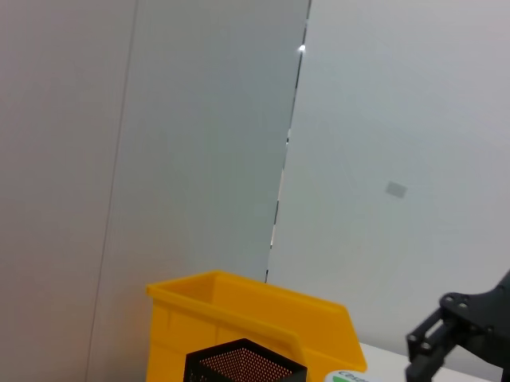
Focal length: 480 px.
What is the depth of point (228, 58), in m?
0.673
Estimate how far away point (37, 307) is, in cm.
46.4
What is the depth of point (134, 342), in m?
0.589
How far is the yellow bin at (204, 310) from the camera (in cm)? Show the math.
Actual size ≈ 22.2 cm
Edges: (151, 326), (352, 326)
Apparent size = 352 - 151 = 201 px
Distance from the camera = focal length · actual size / apparent size = 480 · 22.2 / 201 = 53.0 cm
